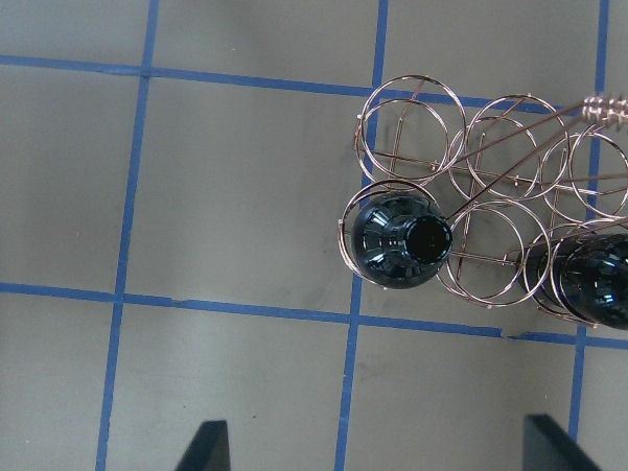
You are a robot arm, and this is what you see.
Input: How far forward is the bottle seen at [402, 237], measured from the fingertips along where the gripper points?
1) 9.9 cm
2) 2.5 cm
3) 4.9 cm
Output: 1
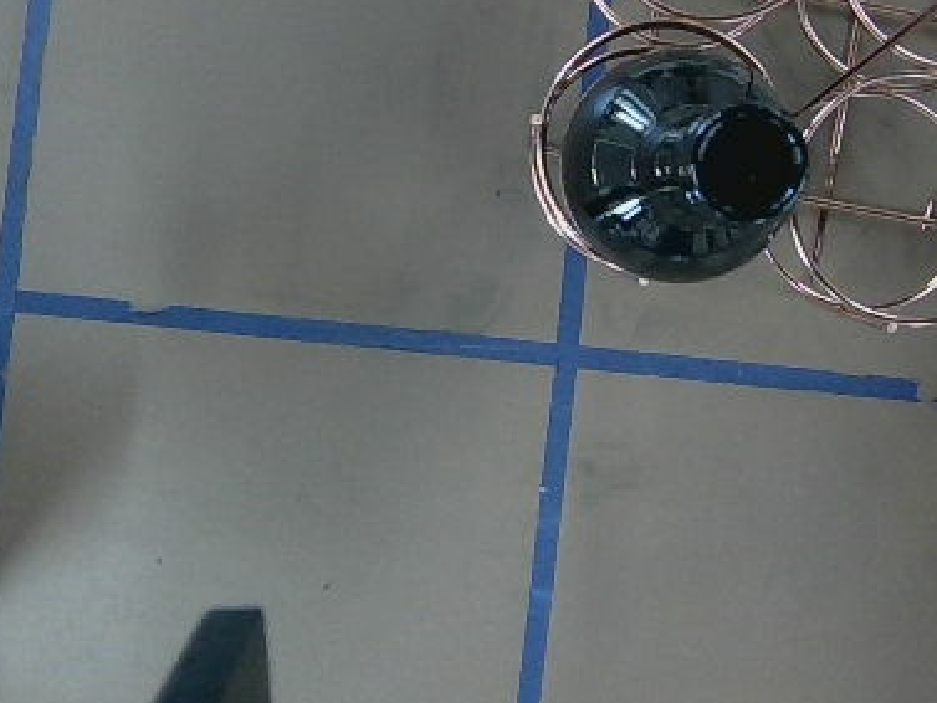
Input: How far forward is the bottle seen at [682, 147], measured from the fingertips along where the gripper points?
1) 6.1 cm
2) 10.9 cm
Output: 2
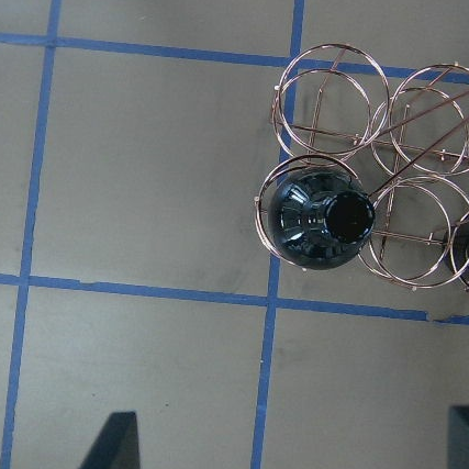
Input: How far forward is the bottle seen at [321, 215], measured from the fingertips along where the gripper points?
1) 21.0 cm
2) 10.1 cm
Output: 2
